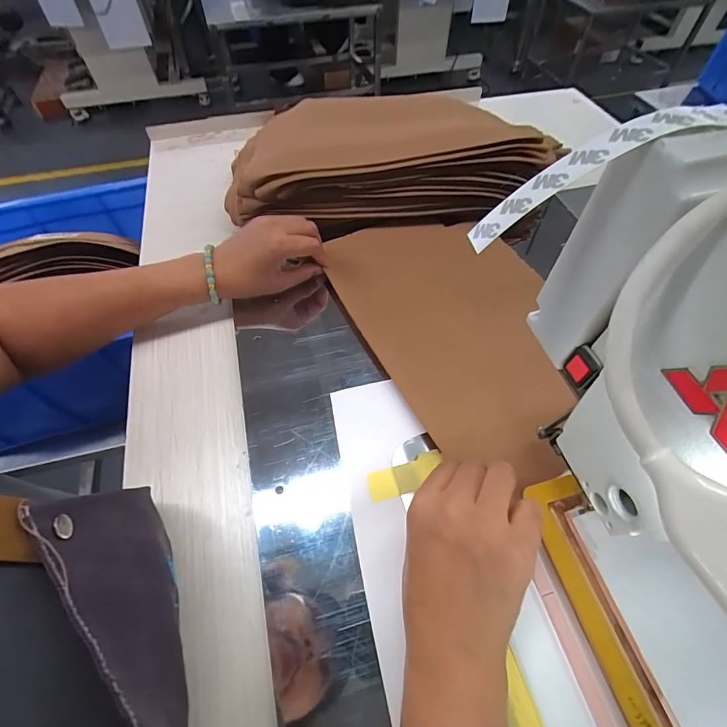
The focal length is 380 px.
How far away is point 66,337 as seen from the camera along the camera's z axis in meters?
0.359

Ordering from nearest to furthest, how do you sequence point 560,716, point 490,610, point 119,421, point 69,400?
point 490,610 < point 560,716 < point 69,400 < point 119,421

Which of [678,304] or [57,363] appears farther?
[57,363]

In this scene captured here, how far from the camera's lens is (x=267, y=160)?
0.467 m

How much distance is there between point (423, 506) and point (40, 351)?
37.1 centimetres

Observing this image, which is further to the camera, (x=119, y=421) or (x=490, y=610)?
(x=119, y=421)

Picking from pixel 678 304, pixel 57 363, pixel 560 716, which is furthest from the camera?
pixel 57 363

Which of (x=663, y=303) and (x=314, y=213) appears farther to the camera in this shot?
(x=314, y=213)

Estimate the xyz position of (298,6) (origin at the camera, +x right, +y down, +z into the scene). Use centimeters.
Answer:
(-28.9, -158.6, 169.5)

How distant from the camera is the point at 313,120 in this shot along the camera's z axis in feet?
1.752

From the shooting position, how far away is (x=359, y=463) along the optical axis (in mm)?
326

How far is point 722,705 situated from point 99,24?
3081 mm

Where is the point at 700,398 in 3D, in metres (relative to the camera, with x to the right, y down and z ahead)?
(0.127, 0.013, 0.143)

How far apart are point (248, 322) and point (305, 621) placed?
40.9 centimetres

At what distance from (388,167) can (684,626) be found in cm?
49.6

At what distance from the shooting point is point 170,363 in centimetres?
38.8

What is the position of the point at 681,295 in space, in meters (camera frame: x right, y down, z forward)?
(0.122, -0.026, 0.146)

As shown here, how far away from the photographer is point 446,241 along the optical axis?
0.486 metres

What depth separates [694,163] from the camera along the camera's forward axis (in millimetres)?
139

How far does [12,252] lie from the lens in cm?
51.9

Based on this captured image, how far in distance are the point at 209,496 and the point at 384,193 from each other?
0.387 metres

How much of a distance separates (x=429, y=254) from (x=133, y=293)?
0.329 meters

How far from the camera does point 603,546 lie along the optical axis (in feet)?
0.976
